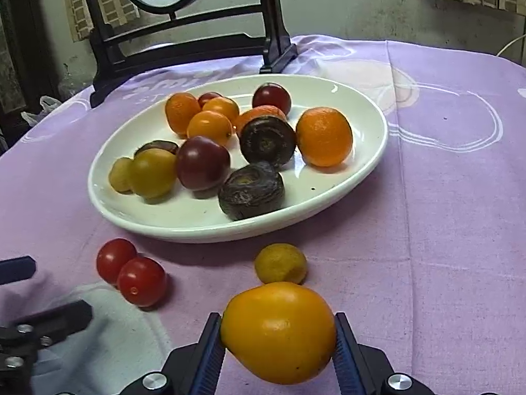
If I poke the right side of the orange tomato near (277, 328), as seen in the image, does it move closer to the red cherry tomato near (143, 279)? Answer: yes
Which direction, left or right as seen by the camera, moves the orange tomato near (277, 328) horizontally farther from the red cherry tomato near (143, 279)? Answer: right
